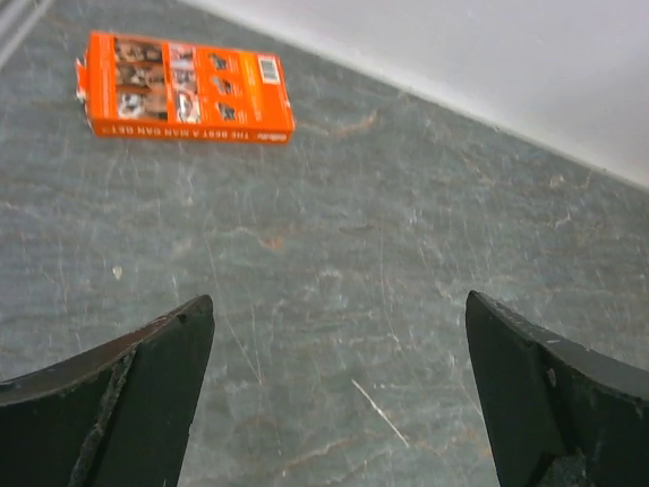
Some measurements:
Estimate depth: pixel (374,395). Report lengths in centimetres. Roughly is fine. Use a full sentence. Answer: The z-distance from the camera to pixel (374,395) is 36 cm.
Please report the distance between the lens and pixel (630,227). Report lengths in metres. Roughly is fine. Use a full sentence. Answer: From the viewpoint of this photo, pixel (630,227) is 0.59 m away.
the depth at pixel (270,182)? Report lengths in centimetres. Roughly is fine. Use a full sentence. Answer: From the viewpoint of this photo, pixel (270,182) is 43 cm away.
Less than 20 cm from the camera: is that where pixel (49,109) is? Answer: No.
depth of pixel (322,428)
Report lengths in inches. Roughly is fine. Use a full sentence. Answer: In camera coordinates, pixel (322,428) has a depth of 13 in.
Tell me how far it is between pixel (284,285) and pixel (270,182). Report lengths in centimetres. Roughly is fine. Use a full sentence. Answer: The vector from pixel (284,285) to pixel (270,182) has a length of 11 cm.
